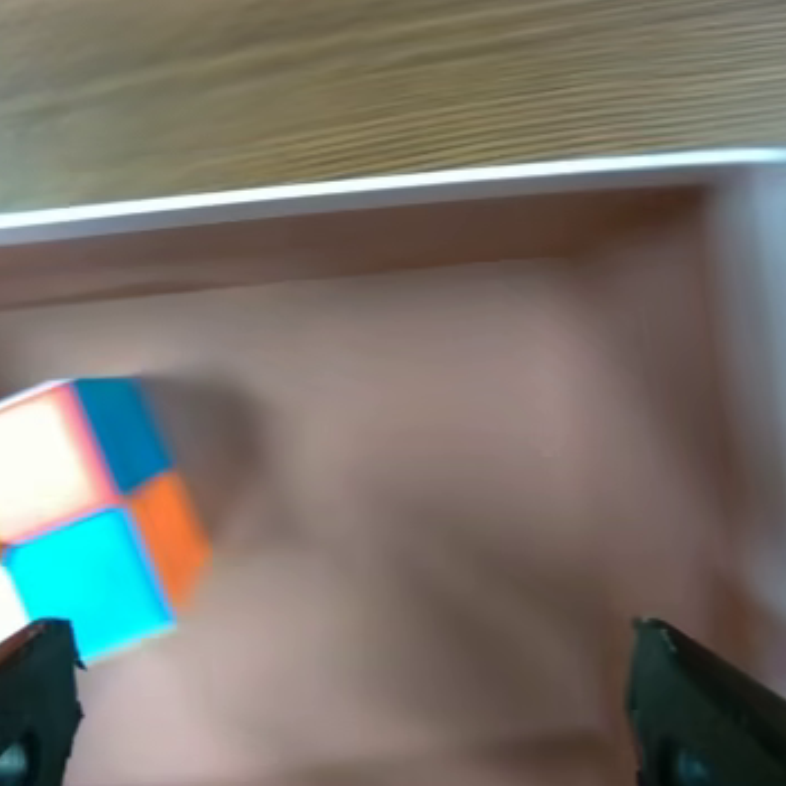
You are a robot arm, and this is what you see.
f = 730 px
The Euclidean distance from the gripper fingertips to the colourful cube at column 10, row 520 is 0.072 m.
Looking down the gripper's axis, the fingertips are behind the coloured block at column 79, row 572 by 0.034 m.
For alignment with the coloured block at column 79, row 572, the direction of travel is left.
